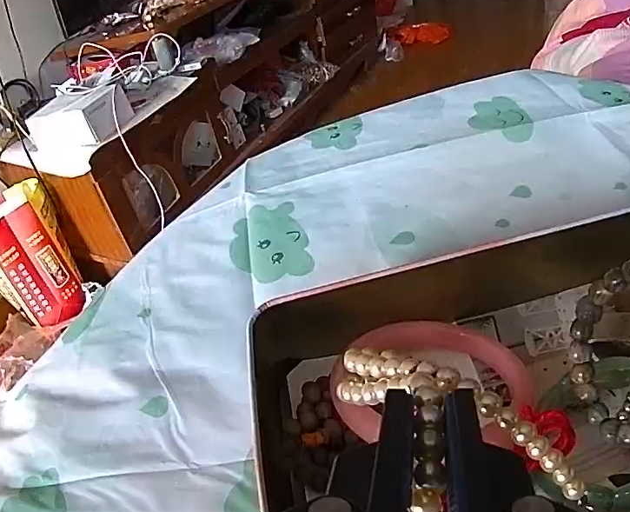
the shallow rectangular metal tin at 461,267 z distance from camera: 21.0 cm
pixel of the cloud-print sheet: 417,182
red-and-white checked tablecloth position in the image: Red-and-white checked tablecloth not visible
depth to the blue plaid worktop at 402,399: Not visible
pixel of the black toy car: Not found
which farther the surface at 189,58 or the surface at 561,207: The surface at 189,58
Distance (the surface at 494,295, the surface at 567,145): 14.8 cm
